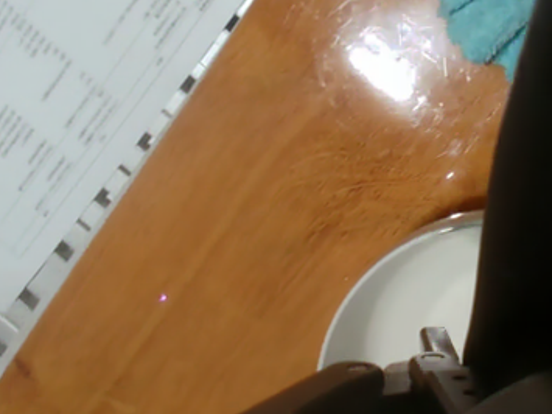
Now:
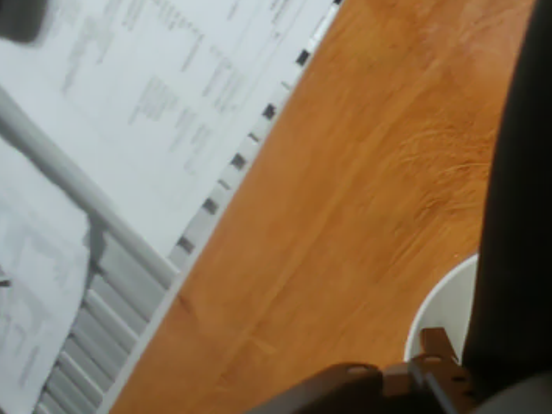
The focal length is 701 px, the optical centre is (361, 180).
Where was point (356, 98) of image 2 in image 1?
[246, 124]
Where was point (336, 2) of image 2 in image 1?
[227, 28]
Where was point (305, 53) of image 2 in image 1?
[191, 79]
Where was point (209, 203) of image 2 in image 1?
[63, 247]
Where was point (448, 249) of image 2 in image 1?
[338, 273]
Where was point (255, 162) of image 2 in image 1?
[125, 197]
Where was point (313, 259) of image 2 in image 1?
[188, 298]
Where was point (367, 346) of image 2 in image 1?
[247, 389]
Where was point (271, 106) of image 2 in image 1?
[147, 135]
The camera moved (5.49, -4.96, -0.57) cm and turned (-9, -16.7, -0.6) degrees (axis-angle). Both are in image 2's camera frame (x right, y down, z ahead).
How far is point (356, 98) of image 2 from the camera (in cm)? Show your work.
In image 1: (246, 124)
Lens distortion: small
Without the rotation = (246, 124) rotated by (9, 16.7, 0.6) degrees = (453, 10)
Parallax in x = 453 - 356 = 97 px
Pixels from centre = 453 - 361 = 92 px
Depth = (focal length * move right - pixels from centre * move ahead) / parallax = (701 * 5.49 - 92 * (-0.57)) / 97 = (3848.49 - (-52.44)) / 97 = 3900.93 / 97 = 40.2 cm
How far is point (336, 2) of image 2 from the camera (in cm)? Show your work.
In image 1: (227, 28)
Lens distortion: small
Without the rotation = (227, 28) rotated by (9, 16.7, 0.6) degrees = (434, -91)
Parallax in x = 434 - 336 = 98 px
Pixels from centre = 434 - 361 = 73 px
Depth = (focal length * move right - pixels from centre * move ahead) / parallax = (701 * 5.49 - 73 * (-0.57)) / 98 = (3848.49 - (-41.61)) / 98 = 3890.1 / 98 = 39.7 cm
